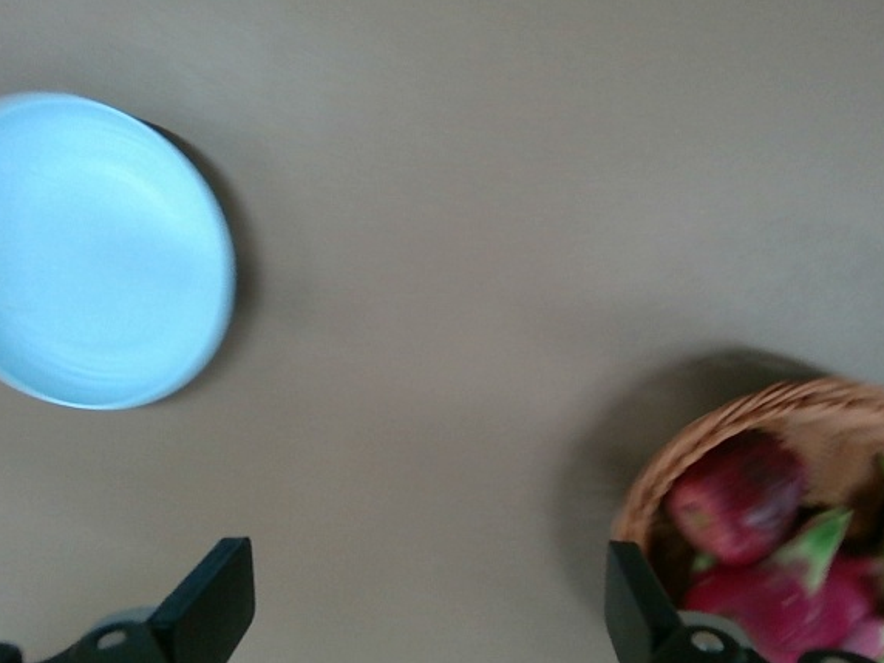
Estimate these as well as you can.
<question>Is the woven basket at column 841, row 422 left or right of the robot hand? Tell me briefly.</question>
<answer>From what I can see, right.</answer>
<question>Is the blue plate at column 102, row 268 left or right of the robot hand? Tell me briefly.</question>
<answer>From what I can see, left.</answer>
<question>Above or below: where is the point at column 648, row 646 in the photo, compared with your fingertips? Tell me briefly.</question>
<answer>In the photo, the point at column 648, row 646 is below the fingertips.</answer>
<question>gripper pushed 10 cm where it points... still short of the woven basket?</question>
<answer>Yes.</answer>
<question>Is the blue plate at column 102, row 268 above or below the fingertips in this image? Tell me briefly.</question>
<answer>In the image, the blue plate at column 102, row 268 is above the fingertips.</answer>
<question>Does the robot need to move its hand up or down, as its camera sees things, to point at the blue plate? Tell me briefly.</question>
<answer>Up from the camera's view.</answer>
